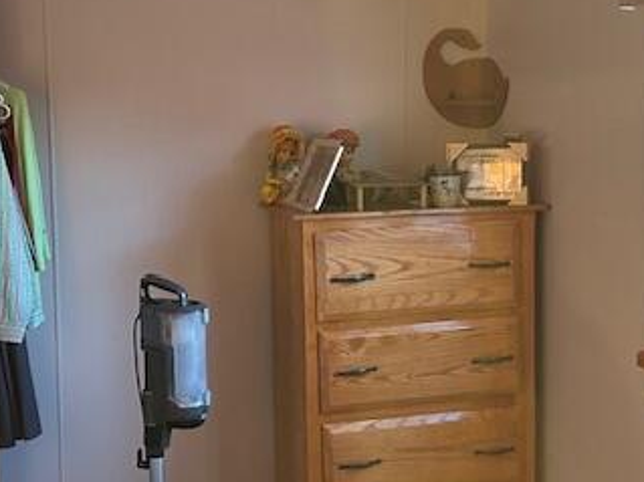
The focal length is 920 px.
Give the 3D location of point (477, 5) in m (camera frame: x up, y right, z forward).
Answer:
(0.84, 0.55, 3.24)

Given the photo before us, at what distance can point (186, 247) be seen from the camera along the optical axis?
3.11 metres

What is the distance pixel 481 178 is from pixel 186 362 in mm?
1079

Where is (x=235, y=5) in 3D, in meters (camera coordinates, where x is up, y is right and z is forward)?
(0.79, -0.29, 3.05)

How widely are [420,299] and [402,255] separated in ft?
0.49

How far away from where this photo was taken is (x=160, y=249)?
3096mm

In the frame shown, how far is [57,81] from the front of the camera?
9.67 feet

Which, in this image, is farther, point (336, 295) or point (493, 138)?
point (493, 138)

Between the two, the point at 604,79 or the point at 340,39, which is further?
the point at 340,39

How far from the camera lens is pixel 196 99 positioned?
3.06 meters

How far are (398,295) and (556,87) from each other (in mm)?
795

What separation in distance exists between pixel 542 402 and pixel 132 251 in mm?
1427

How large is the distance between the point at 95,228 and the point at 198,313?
800 millimetres

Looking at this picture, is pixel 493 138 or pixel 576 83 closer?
pixel 576 83

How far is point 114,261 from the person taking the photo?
10.1ft

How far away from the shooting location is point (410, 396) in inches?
111

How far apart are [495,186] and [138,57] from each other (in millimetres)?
1228

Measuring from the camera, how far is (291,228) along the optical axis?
275 centimetres

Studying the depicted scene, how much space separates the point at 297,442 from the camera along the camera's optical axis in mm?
2882

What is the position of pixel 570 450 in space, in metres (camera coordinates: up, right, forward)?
(-0.64, 0.76, 2.86)

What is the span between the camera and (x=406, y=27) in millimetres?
3201
